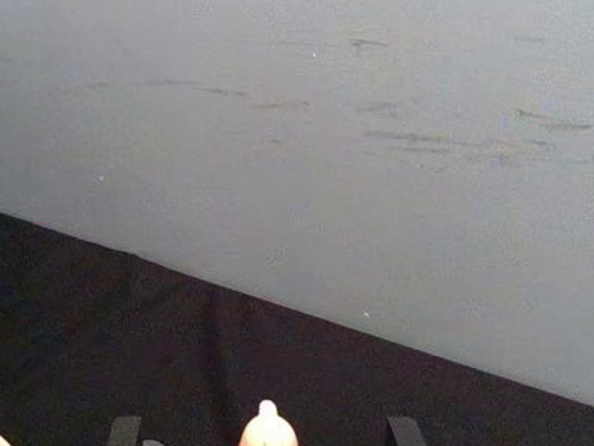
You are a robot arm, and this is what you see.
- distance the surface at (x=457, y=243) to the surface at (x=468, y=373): 4 in
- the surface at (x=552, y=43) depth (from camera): 14 in
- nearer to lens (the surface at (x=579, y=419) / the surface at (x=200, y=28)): the surface at (x=579, y=419)
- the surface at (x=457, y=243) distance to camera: 17 in
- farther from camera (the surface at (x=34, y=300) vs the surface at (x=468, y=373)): the surface at (x=34, y=300)
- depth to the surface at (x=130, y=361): 17 in
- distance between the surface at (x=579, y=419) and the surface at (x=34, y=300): 17 in
